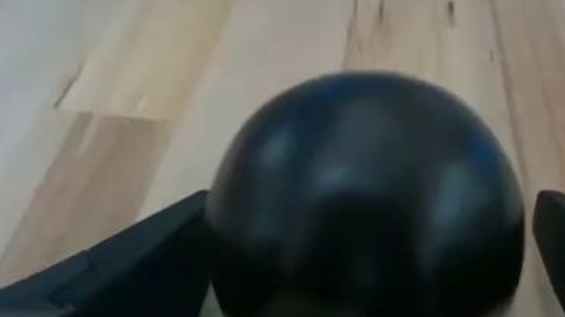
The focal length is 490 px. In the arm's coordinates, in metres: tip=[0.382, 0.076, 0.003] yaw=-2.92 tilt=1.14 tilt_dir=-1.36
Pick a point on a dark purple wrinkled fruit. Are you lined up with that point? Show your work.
Dark purple wrinkled fruit: at (363, 205)
Going straight down, the gripper lands at: (387, 212)
Offset right in the image: about -0.008 m
Offset up in the image: about -0.020 m
Image right, in the arm's axes = (cos(yaw), sin(yaw)) = (cos(-2.92), sin(-2.92)) = (-0.976, -0.220)
Image up, in the arm's axes = (-sin(yaw), cos(yaw)) = (0.220, -0.976)
Move = offset right * image right + offset up * image up = -0.008 * (-0.976, -0.220) + (-0.020) * (0.220, -0.976) = (0.003, 0.021) m
Target = tip + move = (0.382, 0.076) + (0.003, 0.021) = (0.385, 0.097) m
Distance to move = sqrt(0.003^2 + 0.021^2) = 0.021 m
Lined up (within 0.02 m)? 0.021 >= 0.02, so no
